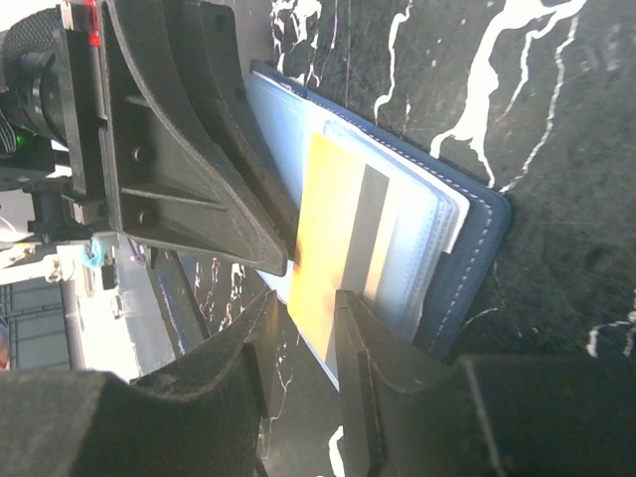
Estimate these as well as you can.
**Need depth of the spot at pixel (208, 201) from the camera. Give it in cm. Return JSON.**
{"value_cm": 18}

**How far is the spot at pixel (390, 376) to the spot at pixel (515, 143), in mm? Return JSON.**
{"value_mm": 66}

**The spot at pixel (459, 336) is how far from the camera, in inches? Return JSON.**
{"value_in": 5}

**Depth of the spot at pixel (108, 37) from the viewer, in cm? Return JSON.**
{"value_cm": 16}

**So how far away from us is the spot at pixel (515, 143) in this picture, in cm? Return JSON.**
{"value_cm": 10}

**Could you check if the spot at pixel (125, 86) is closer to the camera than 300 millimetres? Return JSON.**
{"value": true}

